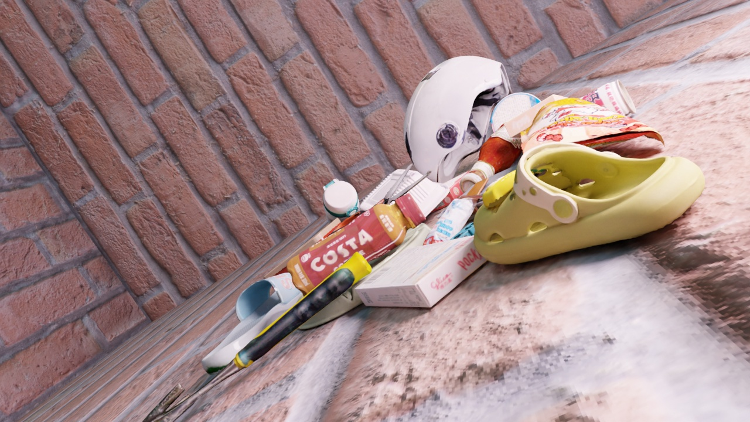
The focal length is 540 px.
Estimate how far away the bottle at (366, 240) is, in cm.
65.6
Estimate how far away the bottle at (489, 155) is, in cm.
86.0
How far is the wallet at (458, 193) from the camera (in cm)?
69.3
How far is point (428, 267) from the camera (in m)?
0.53
